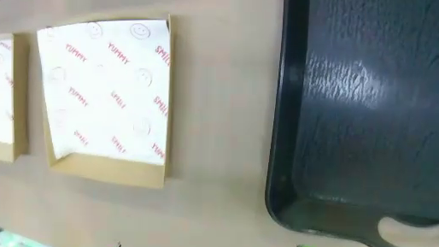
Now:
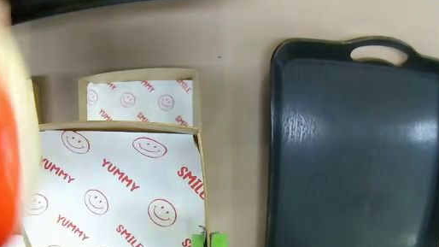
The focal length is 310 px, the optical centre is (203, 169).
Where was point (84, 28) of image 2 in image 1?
out of view
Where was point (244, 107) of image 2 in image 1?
out of view
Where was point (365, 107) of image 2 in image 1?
out of view
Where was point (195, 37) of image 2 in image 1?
out of view
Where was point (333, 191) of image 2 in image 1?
out of view
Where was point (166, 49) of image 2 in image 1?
out of view
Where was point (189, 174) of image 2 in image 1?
moved
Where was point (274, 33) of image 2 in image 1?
out of view
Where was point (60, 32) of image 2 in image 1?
out of view
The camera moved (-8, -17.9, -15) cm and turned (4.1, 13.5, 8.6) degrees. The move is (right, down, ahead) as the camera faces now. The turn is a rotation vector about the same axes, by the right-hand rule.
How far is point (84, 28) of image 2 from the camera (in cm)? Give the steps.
Same point in image 1: out of view, so can't triangulate
Depth ≈ 32.4 cm
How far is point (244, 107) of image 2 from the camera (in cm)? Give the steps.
Same point in image 1: out of view, so can't triangulate
Depth ≈ 34.9 cm
